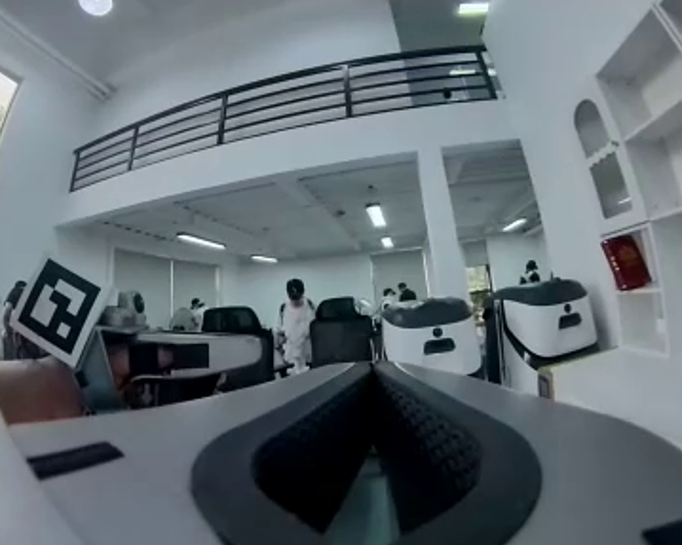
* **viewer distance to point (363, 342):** 201.8 cm.
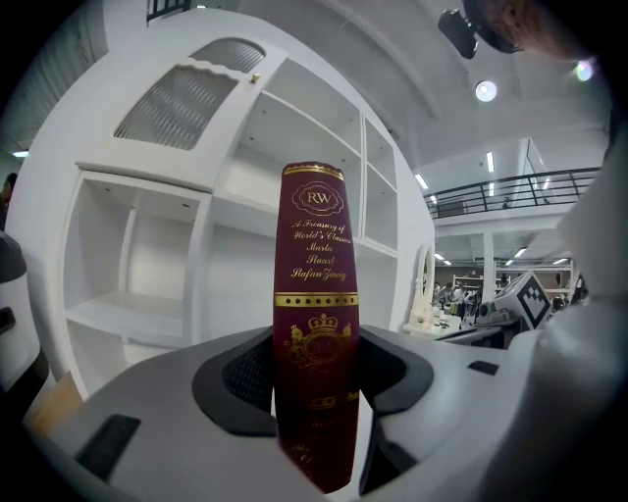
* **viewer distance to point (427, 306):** 139.2 cm.
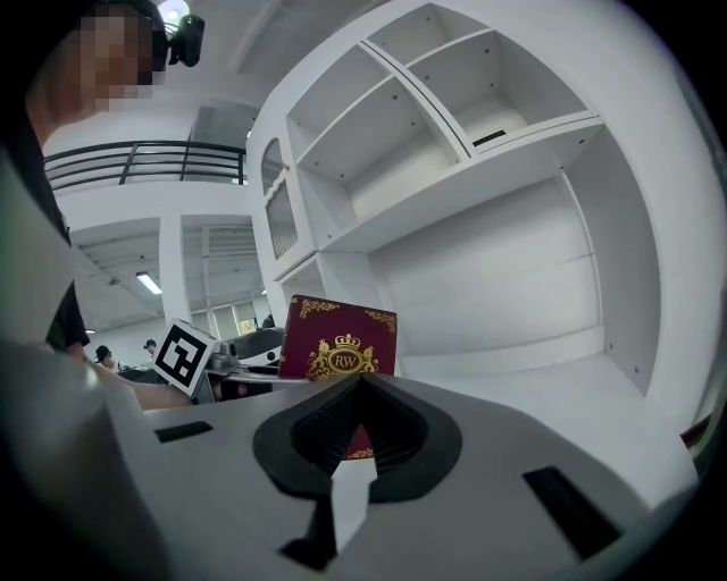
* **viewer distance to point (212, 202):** 141.6 cm.
